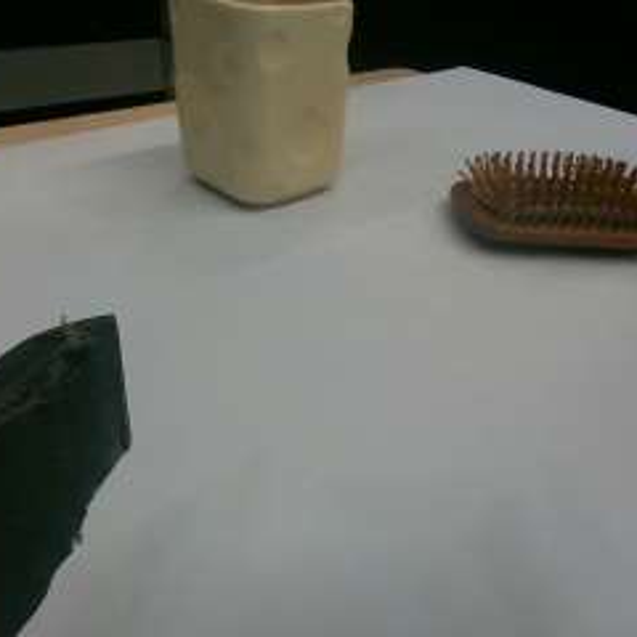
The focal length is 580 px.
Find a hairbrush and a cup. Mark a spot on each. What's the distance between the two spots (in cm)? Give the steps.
Hairbrush: pixel (532, 197), depth ≈ 33.9 cm
Cup: pixel (258, 49), depth ≈ 28.8 cm
Difference across the image ≈ 16.5 cm
Depth difference = 33.9 - 28.8 = 5.1 cm
Distance = √(difference across the image² + depth difference²) = √(16.5² + 5.1²) = 17.3 cm
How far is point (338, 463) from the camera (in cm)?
19.7
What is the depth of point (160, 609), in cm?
15.2
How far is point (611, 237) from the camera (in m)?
0.328
